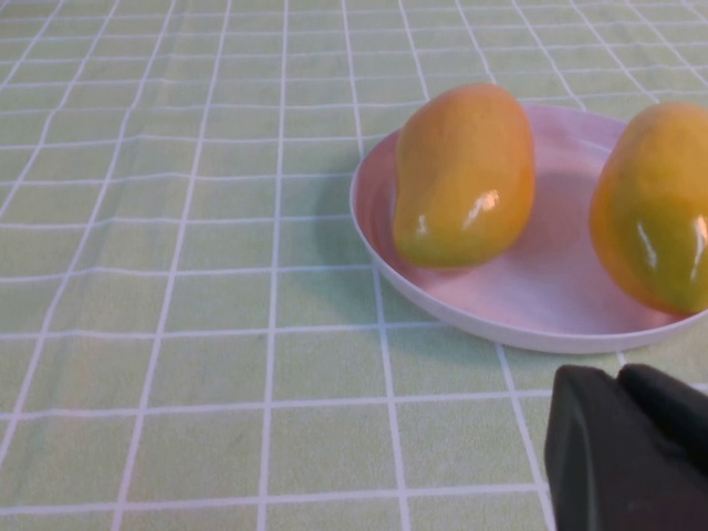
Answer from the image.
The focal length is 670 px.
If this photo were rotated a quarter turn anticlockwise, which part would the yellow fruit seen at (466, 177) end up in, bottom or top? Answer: Top
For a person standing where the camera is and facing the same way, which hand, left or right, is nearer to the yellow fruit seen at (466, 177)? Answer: Right
